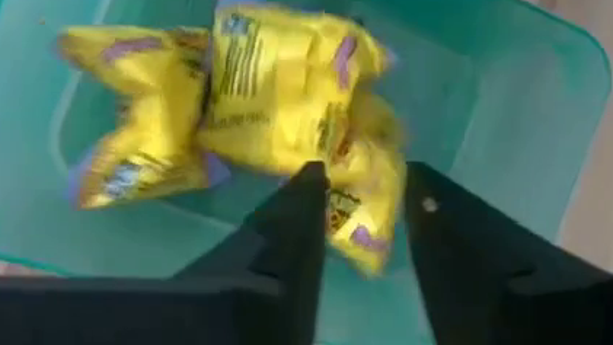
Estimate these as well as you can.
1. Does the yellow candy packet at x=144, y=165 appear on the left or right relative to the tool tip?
left
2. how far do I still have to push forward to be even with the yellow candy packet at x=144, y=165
0.029 m
